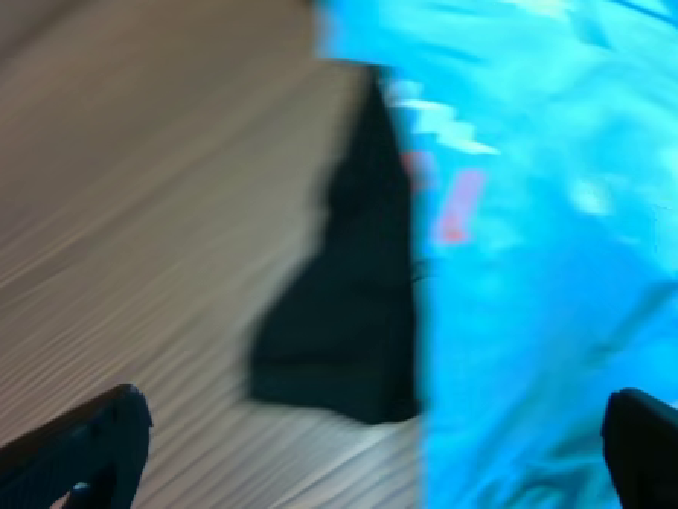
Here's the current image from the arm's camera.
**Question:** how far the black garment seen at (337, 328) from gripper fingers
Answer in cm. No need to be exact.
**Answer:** 19 centimeters

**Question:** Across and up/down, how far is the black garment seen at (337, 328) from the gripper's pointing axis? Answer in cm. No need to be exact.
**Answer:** 2 centimeters left, then 9 centimeters down

